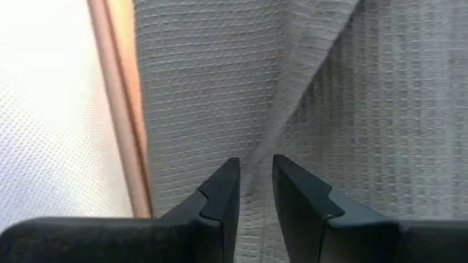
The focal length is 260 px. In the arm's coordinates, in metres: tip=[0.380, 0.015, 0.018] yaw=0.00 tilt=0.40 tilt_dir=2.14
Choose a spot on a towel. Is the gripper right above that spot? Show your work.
Towel: pixel (256, 149)
Where the gripper would land: (264, 161)
Offset right in the picture ≈ -0.004 m
Offset up in the picture ≈ 0.005 m
Picture right, in the arm's axes = (cos(yaw), sin(yaw)) = (cos(0.00), sin(0.00)) = (1.000, 0.000)
Picture up, in the arm's axes = (-sin(yaw), cos(yaw)) = (0.000, 1.000)
Move = offset right × picture right + offset up × picture up = -0.004 × (1.000, 0.000) + 0.005 × (0.000, 1.000) = (-0.004, 0.005) m
New position = tip + move = (0.380, 0.015) + (-0.004, 0.005) = (0.376, 0.020) m
Distance to move = √((-0.004)² + 0.005²) = 0.006 m
Lined up (within 0.02 m)? 0.006 < 0.02, so yes
